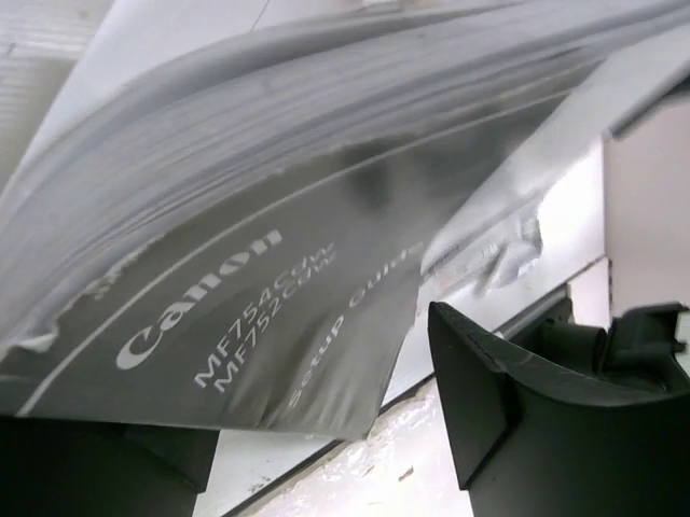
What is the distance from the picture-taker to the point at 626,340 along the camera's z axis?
0.410 meters

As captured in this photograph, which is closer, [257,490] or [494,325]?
[257,490]

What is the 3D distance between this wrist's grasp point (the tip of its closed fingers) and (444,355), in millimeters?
43

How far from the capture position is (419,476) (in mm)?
330

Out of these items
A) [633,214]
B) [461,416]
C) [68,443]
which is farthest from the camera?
[633,214]

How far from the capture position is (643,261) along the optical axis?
67.4 cm

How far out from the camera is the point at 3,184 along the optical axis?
0.474 ft

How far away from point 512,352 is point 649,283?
0.735 metres

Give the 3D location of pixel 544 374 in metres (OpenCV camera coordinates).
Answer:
(0.038, 0.021, 0.081)

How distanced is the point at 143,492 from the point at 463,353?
7.8 centimetres

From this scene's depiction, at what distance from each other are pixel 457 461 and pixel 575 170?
57.4cm

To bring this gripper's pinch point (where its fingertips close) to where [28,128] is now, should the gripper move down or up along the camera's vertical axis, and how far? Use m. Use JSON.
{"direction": "up", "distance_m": 0.065}

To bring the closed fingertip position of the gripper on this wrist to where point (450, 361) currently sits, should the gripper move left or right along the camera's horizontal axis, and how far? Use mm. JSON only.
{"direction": "right", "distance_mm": 36}

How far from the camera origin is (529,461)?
6.9cm

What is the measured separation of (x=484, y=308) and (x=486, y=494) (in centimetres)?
32.5

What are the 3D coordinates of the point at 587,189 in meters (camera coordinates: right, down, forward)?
(0.354, -0.112, 0.620)

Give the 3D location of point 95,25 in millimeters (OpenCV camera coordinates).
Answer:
(-98, -93, 162)

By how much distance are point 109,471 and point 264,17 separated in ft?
0.711

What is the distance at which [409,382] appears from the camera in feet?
1.047

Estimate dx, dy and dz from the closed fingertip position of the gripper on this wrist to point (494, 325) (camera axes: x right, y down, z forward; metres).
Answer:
(0.151, 0.045, 0.269)

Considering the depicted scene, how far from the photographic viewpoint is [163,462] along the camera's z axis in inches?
3.64

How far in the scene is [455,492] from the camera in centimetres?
37.1

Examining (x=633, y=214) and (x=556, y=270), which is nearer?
(x=556, y=270)

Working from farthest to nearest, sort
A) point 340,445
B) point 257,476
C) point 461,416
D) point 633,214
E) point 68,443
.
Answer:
point 633,214 > point 340,445 > point 257,476 > point 461,416 > point 68,443

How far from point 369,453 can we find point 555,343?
0.948 ft

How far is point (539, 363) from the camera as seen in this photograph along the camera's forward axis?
0.088 m

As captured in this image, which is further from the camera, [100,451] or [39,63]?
[39,63]
